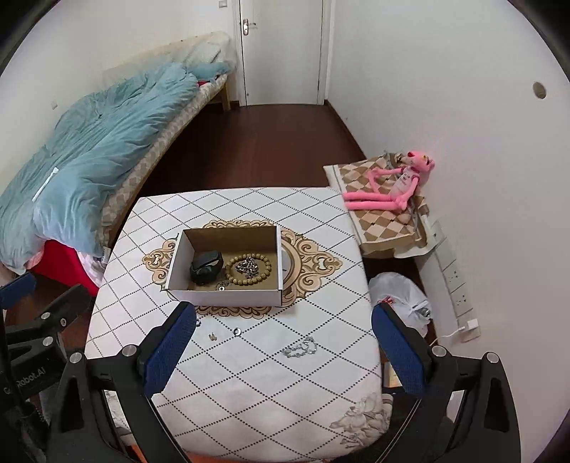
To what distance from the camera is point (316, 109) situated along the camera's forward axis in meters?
2.050

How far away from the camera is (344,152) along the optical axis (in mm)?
1507

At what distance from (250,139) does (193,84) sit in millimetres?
660

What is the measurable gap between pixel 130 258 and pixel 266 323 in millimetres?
347

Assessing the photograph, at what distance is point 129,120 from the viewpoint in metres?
0.651

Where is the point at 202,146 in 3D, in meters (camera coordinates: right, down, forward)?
(-0.651, -0.763, 1.561)

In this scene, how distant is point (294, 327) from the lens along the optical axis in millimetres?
344

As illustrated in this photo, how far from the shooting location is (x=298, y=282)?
0.393m

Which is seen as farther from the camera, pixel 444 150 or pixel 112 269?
pixel 444 150

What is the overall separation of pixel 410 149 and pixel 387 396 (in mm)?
929

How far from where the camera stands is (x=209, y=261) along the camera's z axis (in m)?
0.355

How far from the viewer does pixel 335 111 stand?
184.9 cm

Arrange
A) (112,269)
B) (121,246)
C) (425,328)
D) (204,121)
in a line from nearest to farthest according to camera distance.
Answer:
(112,269)
(121,246)
(425,328)
(204,121)

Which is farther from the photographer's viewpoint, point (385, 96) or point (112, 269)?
point (385, 96)

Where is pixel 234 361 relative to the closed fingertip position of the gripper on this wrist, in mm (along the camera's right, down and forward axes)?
(-78, 154, 179)

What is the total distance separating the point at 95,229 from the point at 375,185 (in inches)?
40.97

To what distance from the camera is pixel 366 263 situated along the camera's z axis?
2.874 feet

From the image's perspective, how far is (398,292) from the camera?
2.283 ft

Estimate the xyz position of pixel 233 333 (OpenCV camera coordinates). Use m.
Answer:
(-0.082, 0.152, 0.337)

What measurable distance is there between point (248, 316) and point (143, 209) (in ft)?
1.375

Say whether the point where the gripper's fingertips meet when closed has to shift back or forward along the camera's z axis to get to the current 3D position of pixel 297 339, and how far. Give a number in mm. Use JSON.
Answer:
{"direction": "forward", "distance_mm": 203}

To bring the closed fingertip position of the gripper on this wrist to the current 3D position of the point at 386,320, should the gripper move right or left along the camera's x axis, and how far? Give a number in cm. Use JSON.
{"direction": "right", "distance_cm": 4.8}

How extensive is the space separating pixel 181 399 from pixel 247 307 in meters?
0.205

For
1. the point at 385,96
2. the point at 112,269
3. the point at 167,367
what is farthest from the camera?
the point at 385,96

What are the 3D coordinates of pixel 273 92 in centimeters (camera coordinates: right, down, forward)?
(-11.4, -164.9, 202.2)

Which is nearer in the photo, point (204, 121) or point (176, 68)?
point (176, 68)

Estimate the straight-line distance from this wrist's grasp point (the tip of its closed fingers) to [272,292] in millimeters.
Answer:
187
